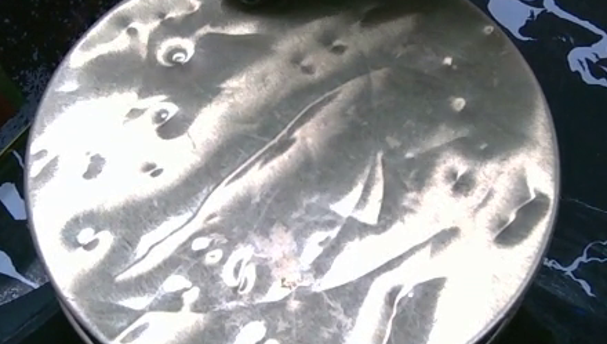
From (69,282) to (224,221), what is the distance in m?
0.02

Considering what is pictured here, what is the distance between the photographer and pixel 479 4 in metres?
0.20

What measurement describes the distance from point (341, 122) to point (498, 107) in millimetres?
25

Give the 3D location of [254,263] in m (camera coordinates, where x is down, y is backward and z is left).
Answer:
(0.013, -0.083, 0.007)

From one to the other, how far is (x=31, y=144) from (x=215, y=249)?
0.111ft

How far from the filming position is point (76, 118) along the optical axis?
93 millimetres

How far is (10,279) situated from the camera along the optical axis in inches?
5.91

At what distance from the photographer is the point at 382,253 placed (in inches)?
3.27

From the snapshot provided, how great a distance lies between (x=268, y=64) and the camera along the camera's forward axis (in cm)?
9.7

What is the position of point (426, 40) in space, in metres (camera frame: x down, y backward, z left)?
(-0.022, -0.099, -0.020)

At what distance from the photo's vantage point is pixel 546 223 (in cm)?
8.5

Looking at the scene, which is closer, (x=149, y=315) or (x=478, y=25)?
(x=149, y=315)

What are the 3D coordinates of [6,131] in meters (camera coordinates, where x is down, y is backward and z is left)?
(-0.011, -0.162, 0.081)

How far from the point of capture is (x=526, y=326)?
0.09m

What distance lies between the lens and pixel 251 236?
3.32 inches

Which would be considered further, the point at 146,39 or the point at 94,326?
the point at 146,39

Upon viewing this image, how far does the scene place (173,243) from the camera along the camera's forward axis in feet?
0.28

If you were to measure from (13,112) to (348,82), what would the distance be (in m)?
0.11

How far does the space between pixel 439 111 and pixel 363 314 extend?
0.03 m

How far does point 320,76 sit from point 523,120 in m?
0.03
